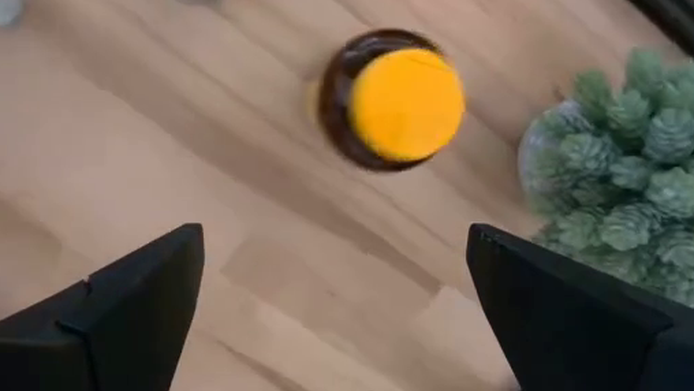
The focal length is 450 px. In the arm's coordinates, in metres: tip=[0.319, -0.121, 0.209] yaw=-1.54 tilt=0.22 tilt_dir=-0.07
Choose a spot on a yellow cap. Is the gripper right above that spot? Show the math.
Yellow cap: at (396, 103)
Where the gripper would land: (307, 146)
Gap right in the picture ≈ 0.033 m
Gap up in the picture ≈ 0.033 m
Picture right, in the arm's axes = (cos(yaw), sin(yaw)) = (cos(-1.54), sin(-1.54)) = (0.031, -1.000)
Picture up, in the arm's axes = (-sin(yaw), cos(yaw)) = (1.000, 0.031)
Move = gap right * picture right + gap up * picture up = 0.033 * (0.031, -1.000) + 0.033 * (1.000, 0.031) = (0.034, -0.032) m
Goal = tip + move = (0.319, -0.121) + (0.034, -0.032) = (0.353, -0.153) m
Length of the move = sqrt(0.034^2 + (-0.032)^2) = 0.047 m
Lined up (within 0.02 m)? 0.047 >= 0.02, so no
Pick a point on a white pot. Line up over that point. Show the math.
White pot: at (534, 166)
Where the gripper would land: (307, 146)
Gap right in the picture ≈ 0.134 m
Gap up in the picture ≈ -0.004 m
Picture right, in the arm's axes = (cos(yaw), sin(yaw)) = (cos(-1.54), sin(-1.54)) = (0.031, -1.000)
Picture up, in the arm's axes = (-sin(yaw), cos(yaw)) = (1.000, 0.031)
Move = gap right * picture right + gap up * picture up = 0.134 * (0.031, -1.000) + (-0.004) * (1.000, 0.031) = (0.000, -0.134) m
Goal = tip + move = (0.319, -0.121) + (0.000, -0.134) = (0.319, -0.255) m
Length of the move = sqrt(0.000^2 + (-0.134)^2) = 0.134 m
Lined up before the move (within 0.02 m)? 0.134 >= 0.02, so no
